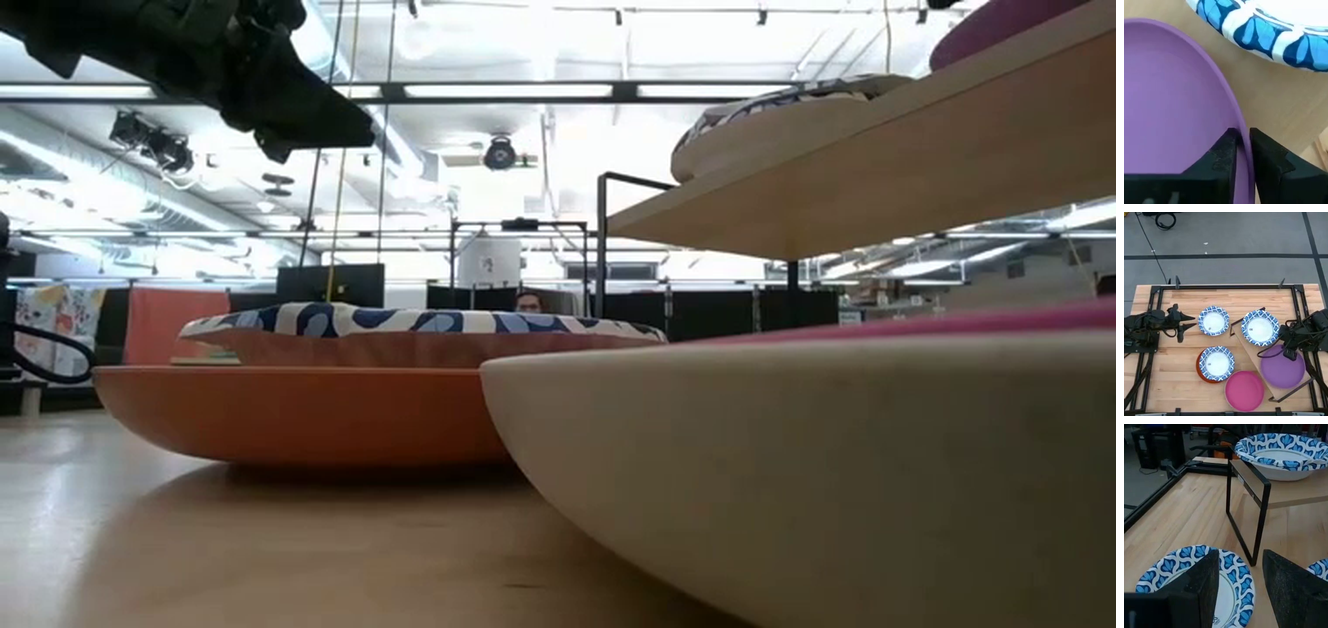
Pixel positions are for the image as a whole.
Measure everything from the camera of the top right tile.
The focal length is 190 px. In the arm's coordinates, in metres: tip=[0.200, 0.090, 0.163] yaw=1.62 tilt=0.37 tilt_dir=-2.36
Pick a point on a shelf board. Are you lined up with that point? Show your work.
Shelf board: at (1302, 97)
Going straight down, the gripper lands at: (1250, 126)
Offset right in the picture ≈ 0.034 m
Offset up in the picture ≈ 0.021 m
Picture right, in the arm's axes = (cos(yaw), sin(yaw)) = (cos(1.62), sin(1.62)) = (-0.049, 0.999)
Picture up, in the arm's axes = (-sin(yaw), cos(yaw)) = (-0.999, -0.049)
Move = offset right × picture right + offset up × picture up = 0.034 × (-0.049, 0.999) + 0.021 × (-0.999, -0.049) = (-0.023, 0.033) m
Target = tip + move = (0.200, 0.090) + (-0.023, 0.033) = (0.177, 0.123) m
Distance to move = √((-0.023)² + 0.033²) = 0.040 m
Lined up (within 0.02 m)? 0.040 ≥ 0.02, so no
